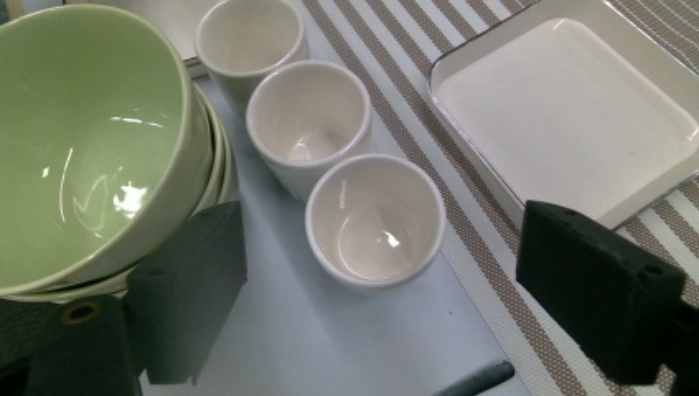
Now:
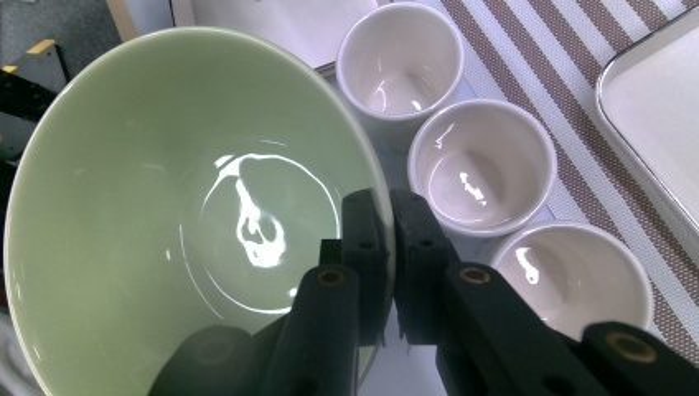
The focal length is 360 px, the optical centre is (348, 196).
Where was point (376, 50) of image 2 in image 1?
[243, 38]
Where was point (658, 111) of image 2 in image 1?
[480, 102]
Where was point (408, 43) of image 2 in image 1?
[270, 35]
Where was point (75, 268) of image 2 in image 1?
out of view
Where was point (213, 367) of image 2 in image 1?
on the gripper
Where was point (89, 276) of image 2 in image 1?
out of view
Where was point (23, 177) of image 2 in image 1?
out of view
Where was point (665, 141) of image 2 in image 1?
[486, 124]
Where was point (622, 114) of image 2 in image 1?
[453, 104]
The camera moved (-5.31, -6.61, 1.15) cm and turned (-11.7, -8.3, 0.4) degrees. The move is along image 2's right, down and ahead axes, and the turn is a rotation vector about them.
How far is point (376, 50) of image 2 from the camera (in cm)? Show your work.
In image 1: (243, 38)
Lens distortion: small
Corrected for the turn = (243, 38) rotated by (11.7, 8.3, -0.4) degrees = (287, -52)
Parallax in y = -52 - 50 = -102 px
Pixels from centre = -52 - 196 = -248 px
Depth = (focal length × move down - pixels from centre × move ahead) / parallax = (360 × (-6.61) - (-248) × 1.15) / (-102) = (-2379.6 - (-285.2)) / (-102) = -2094.4 / (-102) = 20.5 cm
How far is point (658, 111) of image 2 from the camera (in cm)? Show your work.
In image 1: (480, 102)
Lens distortion: small
Corrected for the turn = (480, 102) rotated by (11.7, 8.3, -0.4) degrees = (556, 6)
Parallax in y = 6 - 111 = -105 px
Pixels from centre = 6 - 196 = -190 px
Depth = (focal length × move down - pixels from centre × move ahead) / parallax = (360 × (-6.61) - (-190) × 1.15) / (-105) = (-2379.6 - (-218.5)) / (-105) = -2161.1 / (-105) = 20.6 cm
